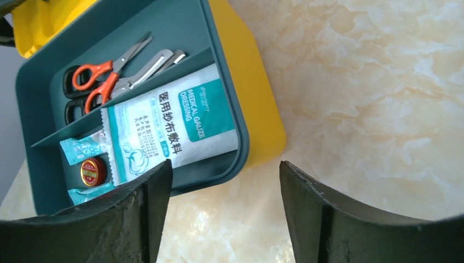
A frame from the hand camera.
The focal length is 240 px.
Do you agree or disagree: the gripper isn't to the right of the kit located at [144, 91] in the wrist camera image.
Disagree
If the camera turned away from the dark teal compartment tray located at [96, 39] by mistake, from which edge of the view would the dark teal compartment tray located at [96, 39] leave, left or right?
Left
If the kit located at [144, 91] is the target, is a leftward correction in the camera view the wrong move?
No
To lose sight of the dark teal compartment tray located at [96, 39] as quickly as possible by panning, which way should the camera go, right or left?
Right
